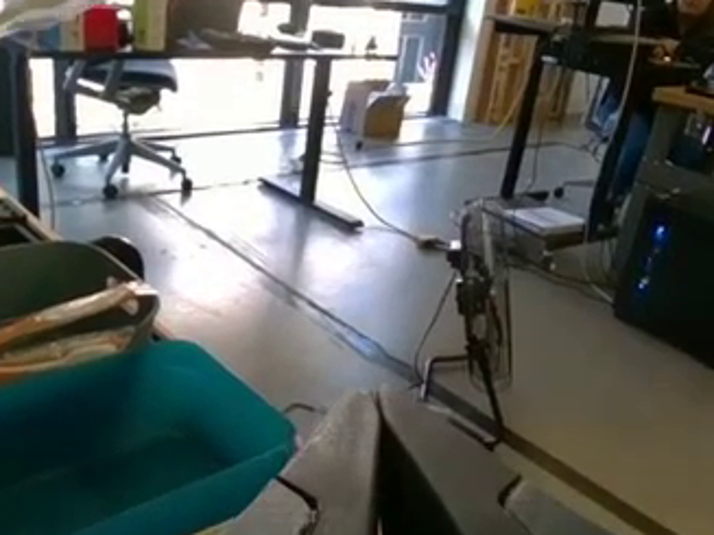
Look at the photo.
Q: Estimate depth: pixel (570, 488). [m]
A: About 1.81 m.
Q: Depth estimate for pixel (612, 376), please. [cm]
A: Roughly 238 cm from the viewpoint.
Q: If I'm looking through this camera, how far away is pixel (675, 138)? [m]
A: 2.87 m.
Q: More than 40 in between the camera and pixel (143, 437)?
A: No.
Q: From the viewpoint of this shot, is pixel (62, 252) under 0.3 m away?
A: No.
